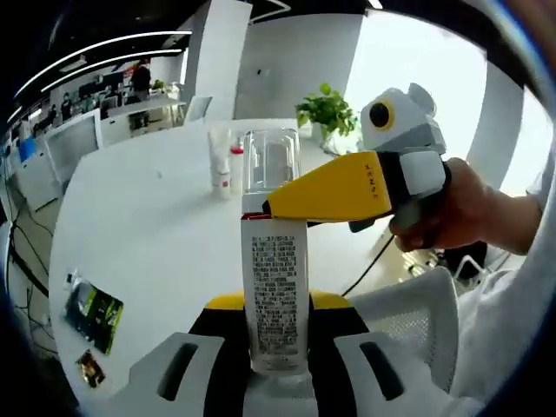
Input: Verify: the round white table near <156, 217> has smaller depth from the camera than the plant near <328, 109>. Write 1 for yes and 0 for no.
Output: 1
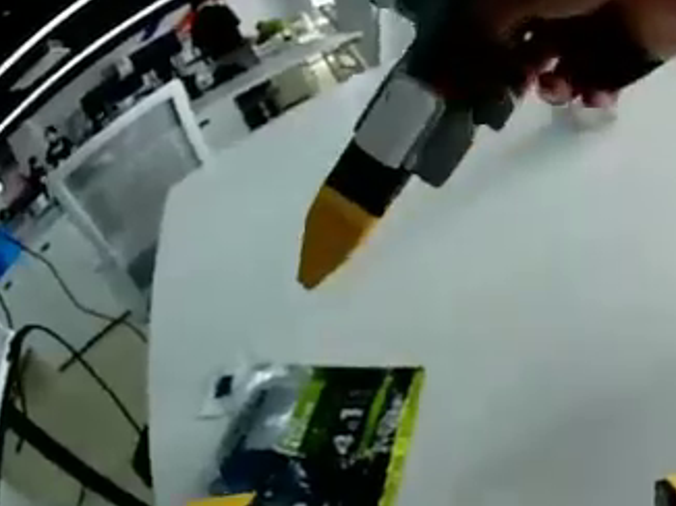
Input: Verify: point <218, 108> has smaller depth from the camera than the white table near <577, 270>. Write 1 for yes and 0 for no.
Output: 0
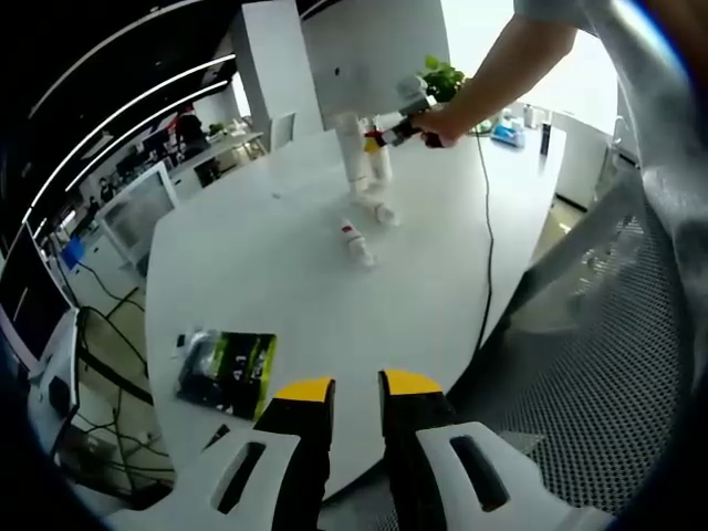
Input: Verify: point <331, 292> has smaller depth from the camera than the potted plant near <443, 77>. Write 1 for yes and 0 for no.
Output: 1
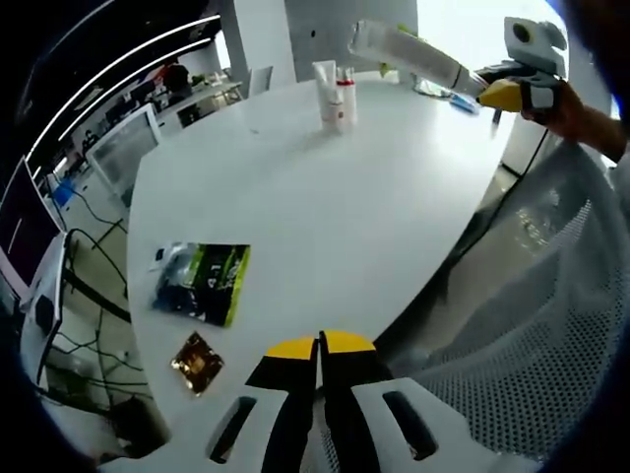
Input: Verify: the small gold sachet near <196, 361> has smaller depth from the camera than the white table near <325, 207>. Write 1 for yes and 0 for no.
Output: 1
